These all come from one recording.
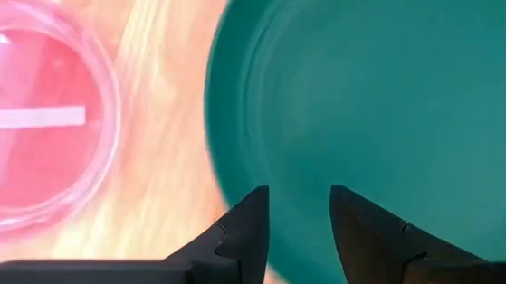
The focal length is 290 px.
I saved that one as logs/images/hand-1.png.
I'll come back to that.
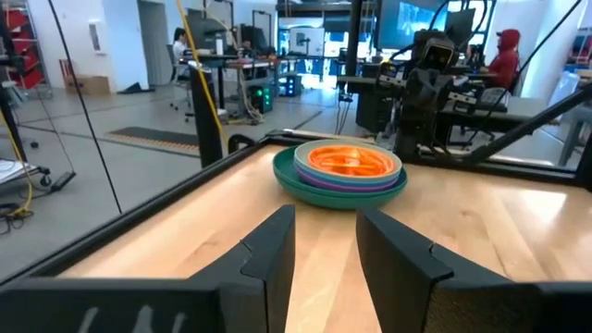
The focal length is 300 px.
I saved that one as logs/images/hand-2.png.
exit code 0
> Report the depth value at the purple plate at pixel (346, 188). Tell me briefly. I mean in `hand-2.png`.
Close to 487 mm.
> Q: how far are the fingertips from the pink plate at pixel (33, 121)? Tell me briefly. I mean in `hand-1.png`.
Approximately 187 mm.
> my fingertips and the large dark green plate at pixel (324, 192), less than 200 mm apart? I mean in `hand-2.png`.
No.
